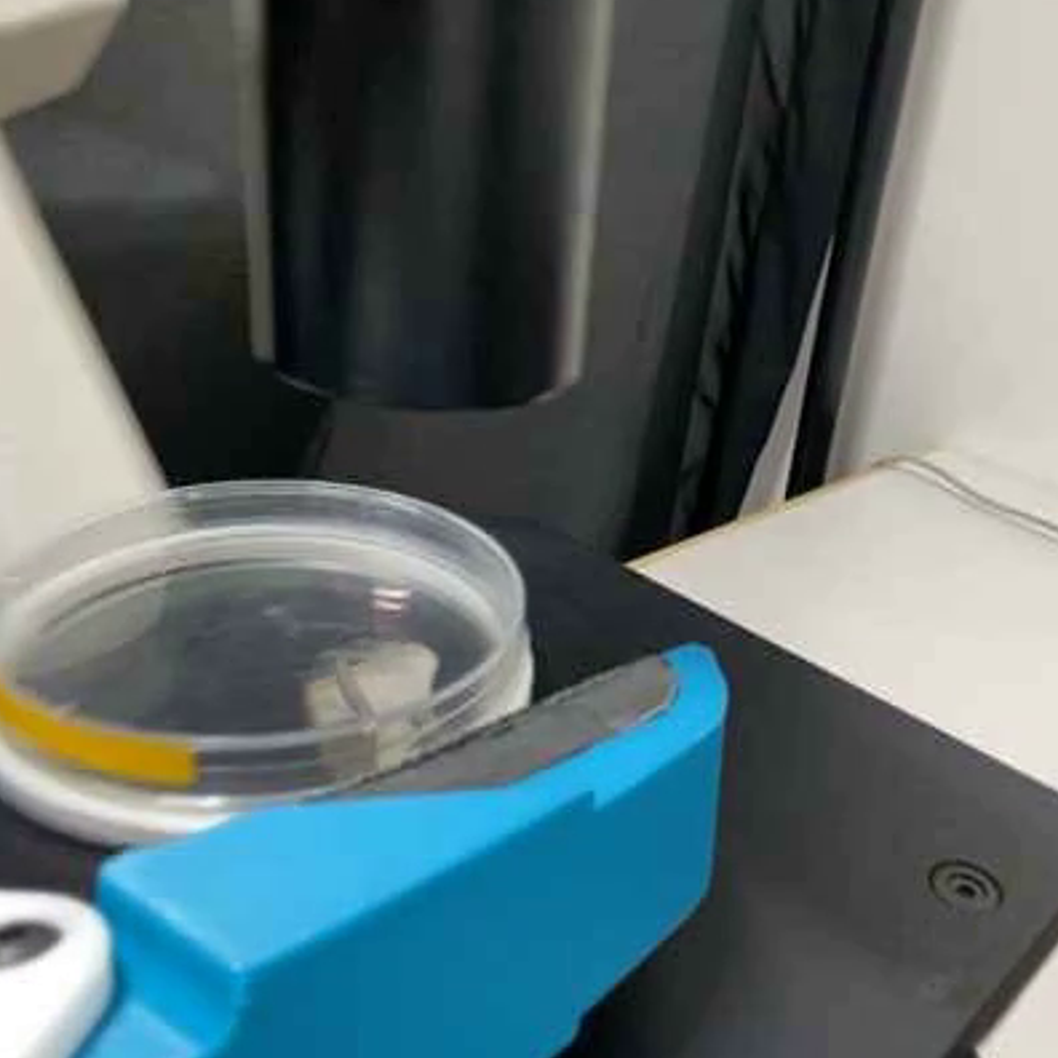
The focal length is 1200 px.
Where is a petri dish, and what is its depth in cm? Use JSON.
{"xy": [228, 647], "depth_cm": 21.8}
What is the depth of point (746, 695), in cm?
25.1
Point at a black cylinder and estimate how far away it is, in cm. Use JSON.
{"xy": [428, 44], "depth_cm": 14.1}
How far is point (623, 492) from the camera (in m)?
0.994
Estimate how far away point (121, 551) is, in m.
0.234
